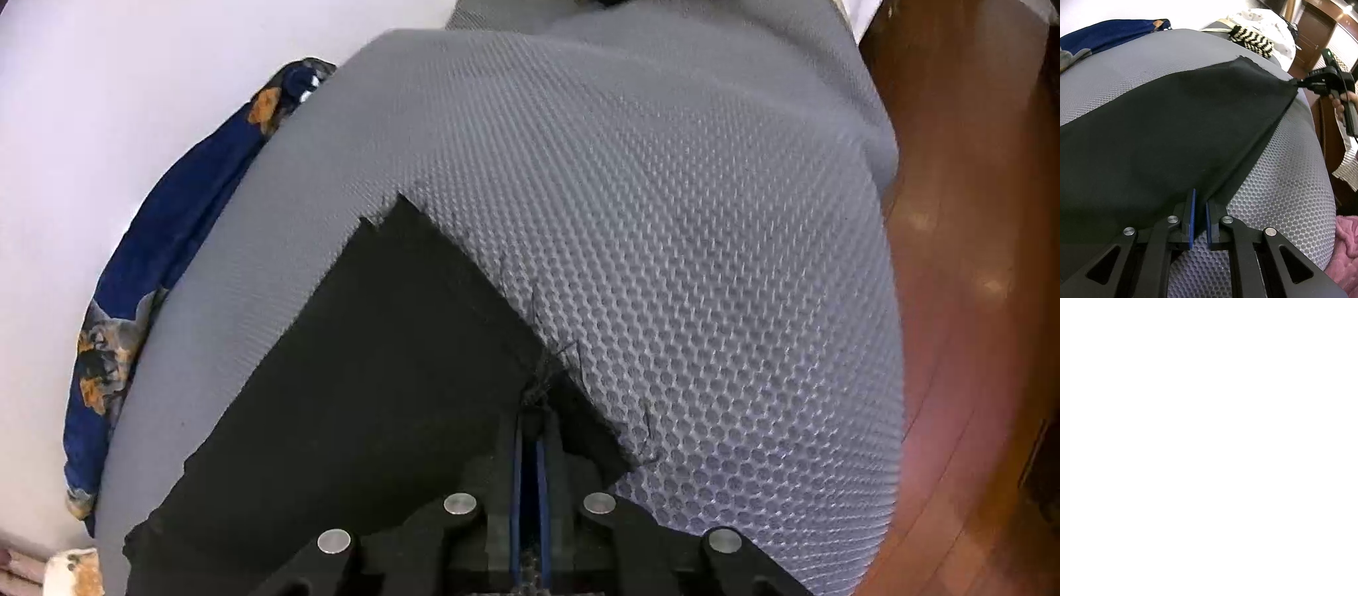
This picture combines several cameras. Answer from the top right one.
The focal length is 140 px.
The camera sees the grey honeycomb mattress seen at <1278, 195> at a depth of 0.14 m.
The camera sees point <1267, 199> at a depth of 0.14 m.
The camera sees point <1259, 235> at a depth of 0.06 m.
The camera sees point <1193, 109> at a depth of 0.19 m.
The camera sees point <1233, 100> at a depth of 0.22 m.
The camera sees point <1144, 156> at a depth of 0.14 m.
